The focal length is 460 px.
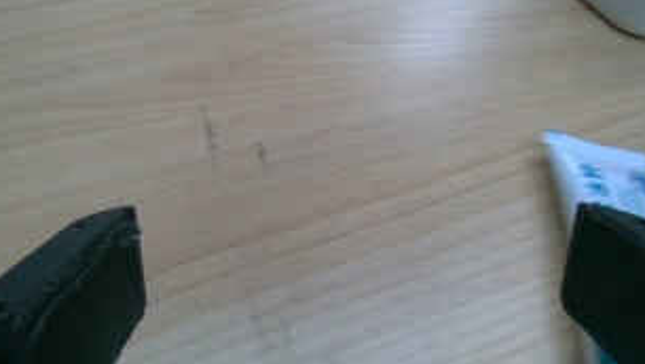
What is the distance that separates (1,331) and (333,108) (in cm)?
18.6

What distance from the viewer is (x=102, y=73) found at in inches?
9.53

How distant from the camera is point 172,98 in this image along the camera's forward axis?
0.757 ft

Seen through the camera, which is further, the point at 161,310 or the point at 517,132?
the point at 517,132

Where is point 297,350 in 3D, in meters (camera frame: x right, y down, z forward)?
(-0.009, 0.058, 0.156)

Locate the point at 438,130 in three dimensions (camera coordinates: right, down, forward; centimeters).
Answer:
(5.4, -2.4, 21.8)

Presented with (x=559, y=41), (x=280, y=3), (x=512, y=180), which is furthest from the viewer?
(x=280, y=3)

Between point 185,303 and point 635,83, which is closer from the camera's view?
point 185,303

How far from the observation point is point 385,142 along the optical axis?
21.3 centimetres

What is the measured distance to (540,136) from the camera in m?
0.216

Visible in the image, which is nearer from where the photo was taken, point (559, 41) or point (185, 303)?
point (185, 303)

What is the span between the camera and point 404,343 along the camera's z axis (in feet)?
0.519

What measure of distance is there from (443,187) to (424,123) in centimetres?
3.7

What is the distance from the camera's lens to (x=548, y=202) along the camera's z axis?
7.64 inches

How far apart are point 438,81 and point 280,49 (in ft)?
0.284

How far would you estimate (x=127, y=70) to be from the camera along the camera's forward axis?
0.243 meters

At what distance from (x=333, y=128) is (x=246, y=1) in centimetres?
11.7

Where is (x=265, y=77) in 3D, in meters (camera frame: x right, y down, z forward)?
(-0.030, -0.054, 0.240)

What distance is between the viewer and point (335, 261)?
0.582 ft

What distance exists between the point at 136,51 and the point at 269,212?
133 mm

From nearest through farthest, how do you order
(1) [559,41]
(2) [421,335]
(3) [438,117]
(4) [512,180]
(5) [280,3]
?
(2) [421,335] → (4) [512,180] → (3) [438,117] → (1) [559,41] → (5) [280,3]

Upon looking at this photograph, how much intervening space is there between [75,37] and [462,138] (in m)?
0.222

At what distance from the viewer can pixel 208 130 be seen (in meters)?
0.218
